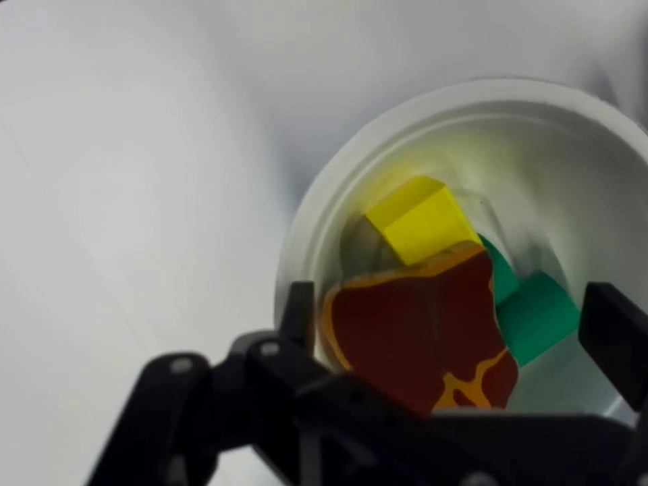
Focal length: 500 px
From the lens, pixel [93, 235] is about 22 centimeters away.
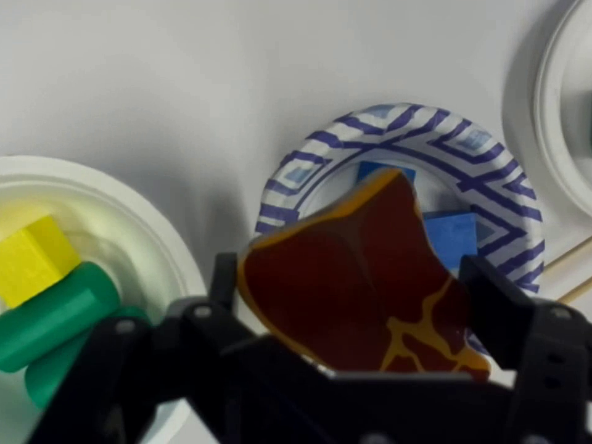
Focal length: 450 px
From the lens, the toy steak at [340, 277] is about 15 centimeters away.
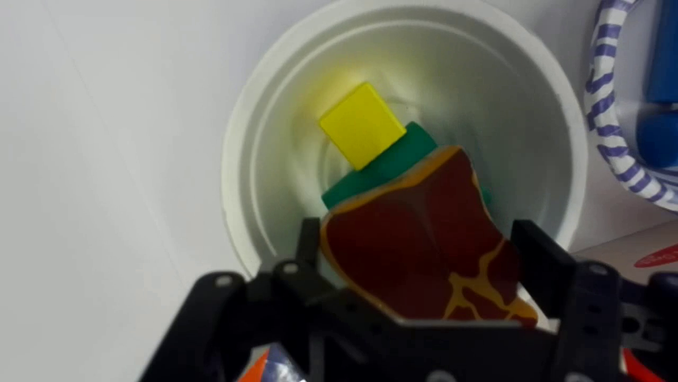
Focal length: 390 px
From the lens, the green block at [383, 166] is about 19 centimeters away.
